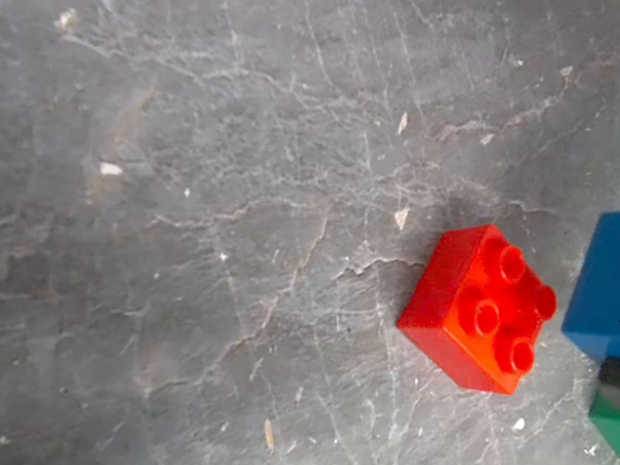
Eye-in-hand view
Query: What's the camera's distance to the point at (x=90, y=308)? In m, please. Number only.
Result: 0.122
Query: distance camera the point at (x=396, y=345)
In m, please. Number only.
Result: 0.161
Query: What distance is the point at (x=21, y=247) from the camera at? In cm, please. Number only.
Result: 11.7
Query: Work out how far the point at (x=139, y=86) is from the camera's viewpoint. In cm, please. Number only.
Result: 13.3
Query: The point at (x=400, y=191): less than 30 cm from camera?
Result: yes
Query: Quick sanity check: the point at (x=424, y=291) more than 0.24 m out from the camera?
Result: no
